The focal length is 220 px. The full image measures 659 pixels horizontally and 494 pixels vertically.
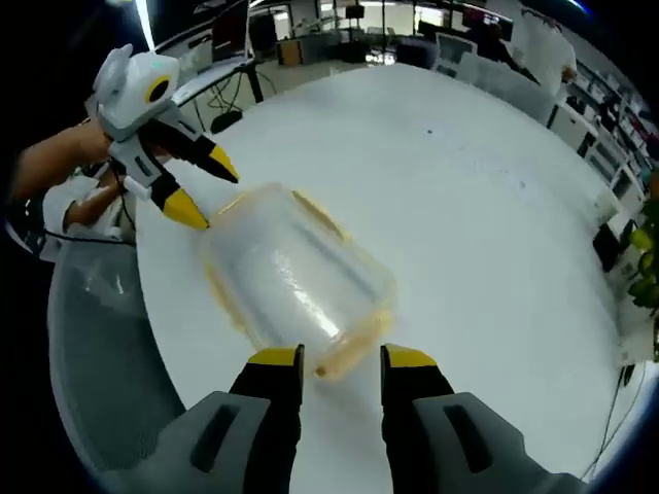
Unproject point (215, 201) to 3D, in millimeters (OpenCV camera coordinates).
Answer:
(-201, -81, 311)

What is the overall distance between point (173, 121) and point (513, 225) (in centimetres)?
44.3

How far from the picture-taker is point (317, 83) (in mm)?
571

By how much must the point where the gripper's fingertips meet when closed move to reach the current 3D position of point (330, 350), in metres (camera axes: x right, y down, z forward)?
(-0.019, 0.039, 0.063)

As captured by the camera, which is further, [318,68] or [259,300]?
[318,68]

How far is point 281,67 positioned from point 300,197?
404.6 cm

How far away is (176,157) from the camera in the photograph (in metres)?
0.183

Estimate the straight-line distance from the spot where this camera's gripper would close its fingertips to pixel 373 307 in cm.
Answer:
8.5

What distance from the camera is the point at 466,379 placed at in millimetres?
159

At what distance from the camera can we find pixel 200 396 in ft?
0.553

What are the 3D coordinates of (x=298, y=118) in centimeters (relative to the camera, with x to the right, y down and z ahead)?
(-9.1, -29.8, 42.4)

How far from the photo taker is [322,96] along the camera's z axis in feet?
1.615

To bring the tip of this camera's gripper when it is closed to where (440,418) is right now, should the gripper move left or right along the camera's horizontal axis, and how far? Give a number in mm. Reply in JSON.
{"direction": "right", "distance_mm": 19}

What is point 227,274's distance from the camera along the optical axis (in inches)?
9.58

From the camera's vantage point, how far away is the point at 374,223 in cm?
25.8

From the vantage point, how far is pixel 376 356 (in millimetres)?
185

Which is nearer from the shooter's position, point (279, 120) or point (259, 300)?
point (259, 300)

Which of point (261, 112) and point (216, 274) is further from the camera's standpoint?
point (261, 112)

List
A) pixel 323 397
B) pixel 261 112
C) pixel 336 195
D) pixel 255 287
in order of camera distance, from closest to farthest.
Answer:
pixel 323 397
pixel 255 287
pixel 336 195
pixel 261 112

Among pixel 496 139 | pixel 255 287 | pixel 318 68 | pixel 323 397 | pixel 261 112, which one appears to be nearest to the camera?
pixel 323 397

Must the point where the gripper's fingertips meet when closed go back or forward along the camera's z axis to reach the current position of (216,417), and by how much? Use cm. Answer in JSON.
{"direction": "back", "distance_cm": 8.6}

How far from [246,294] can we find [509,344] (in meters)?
0.301

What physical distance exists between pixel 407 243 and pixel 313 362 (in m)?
0.163

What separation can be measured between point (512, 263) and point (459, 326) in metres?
0.117

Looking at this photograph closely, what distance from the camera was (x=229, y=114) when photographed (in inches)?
18.19

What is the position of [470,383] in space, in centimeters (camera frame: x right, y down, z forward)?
(13.0, 13.2, 15.7)

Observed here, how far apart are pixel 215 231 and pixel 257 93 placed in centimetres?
73.4
